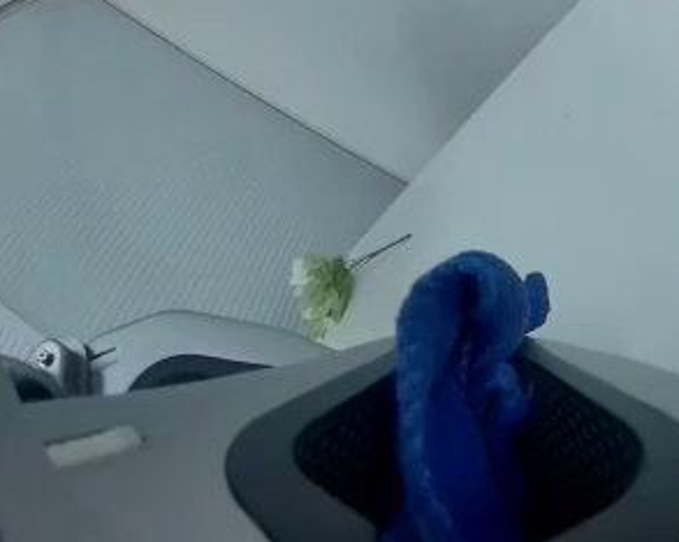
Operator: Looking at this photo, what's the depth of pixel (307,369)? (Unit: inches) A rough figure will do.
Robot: 4
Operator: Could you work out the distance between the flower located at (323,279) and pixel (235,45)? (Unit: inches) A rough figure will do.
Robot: 42
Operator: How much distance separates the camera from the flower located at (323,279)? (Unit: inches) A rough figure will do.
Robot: 26
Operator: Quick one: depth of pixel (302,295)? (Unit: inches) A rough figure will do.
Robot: 27
